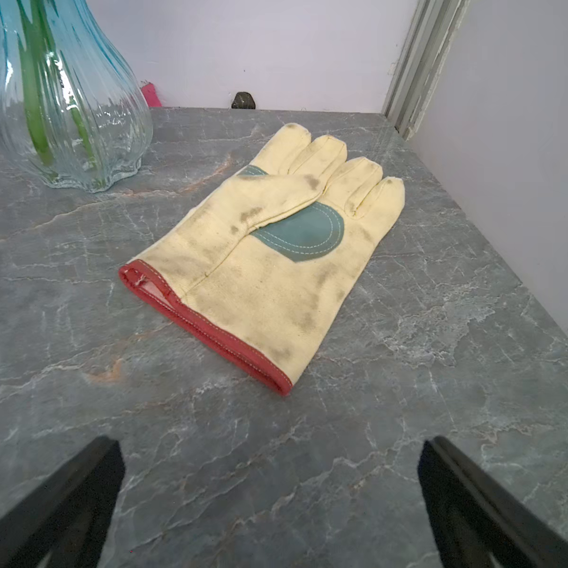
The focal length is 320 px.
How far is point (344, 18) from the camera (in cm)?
36.4
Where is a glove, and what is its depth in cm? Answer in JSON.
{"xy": [257, 297], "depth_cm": 19.7}
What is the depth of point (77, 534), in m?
0.08
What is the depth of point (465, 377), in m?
0.19
